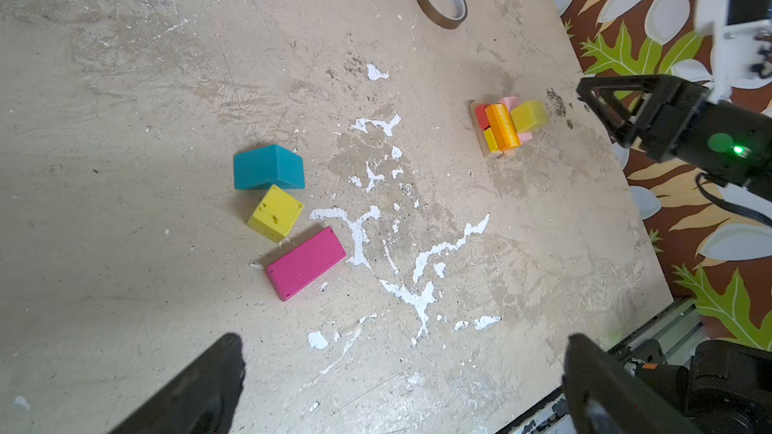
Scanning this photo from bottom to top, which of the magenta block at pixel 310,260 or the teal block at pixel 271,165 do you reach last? the teal block
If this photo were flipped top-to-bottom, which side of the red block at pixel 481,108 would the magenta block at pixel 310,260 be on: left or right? left
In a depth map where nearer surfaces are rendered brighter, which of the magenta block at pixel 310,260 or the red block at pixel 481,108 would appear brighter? the magenta block
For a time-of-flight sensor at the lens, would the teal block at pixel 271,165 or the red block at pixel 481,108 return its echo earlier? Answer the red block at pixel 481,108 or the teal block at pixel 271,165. the teal block
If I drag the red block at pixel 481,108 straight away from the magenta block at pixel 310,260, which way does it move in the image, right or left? right
